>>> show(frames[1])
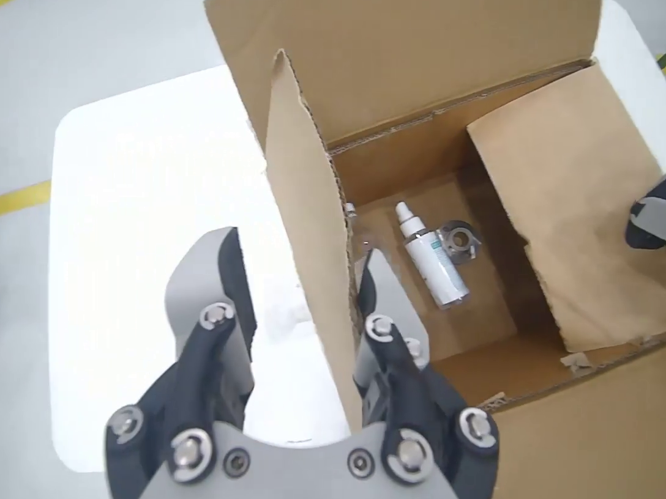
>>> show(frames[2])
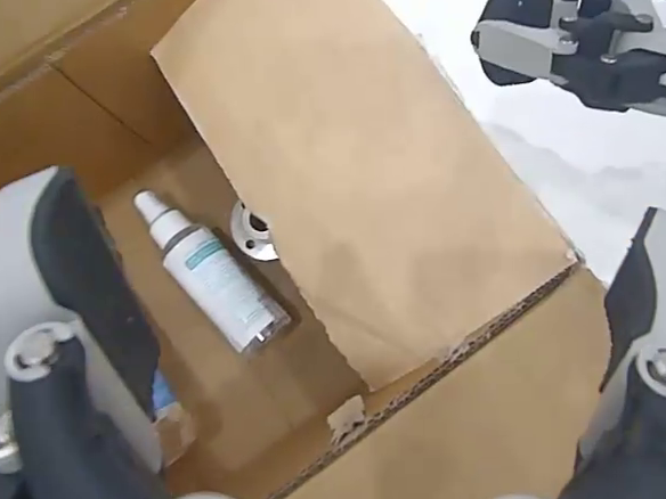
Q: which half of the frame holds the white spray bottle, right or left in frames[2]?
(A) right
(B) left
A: B
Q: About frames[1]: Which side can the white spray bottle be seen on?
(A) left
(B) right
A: B
